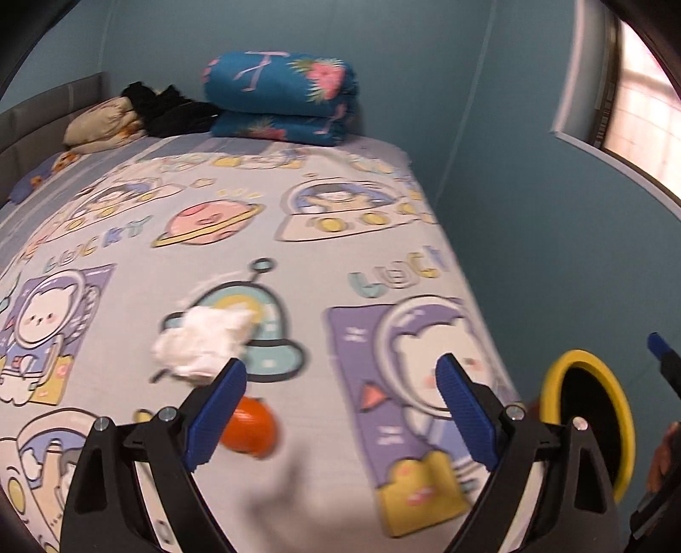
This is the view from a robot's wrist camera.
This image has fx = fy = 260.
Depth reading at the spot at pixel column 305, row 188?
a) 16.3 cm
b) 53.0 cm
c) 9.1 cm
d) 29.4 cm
b
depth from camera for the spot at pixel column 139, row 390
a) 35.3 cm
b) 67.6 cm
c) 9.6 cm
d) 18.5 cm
d
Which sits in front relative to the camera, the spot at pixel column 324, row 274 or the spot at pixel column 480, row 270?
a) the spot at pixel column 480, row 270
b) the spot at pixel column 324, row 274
b
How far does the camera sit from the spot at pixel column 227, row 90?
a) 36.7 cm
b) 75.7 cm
b
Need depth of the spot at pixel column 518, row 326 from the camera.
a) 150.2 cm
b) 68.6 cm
b
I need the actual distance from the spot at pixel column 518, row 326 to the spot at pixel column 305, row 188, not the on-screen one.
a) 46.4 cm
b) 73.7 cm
b
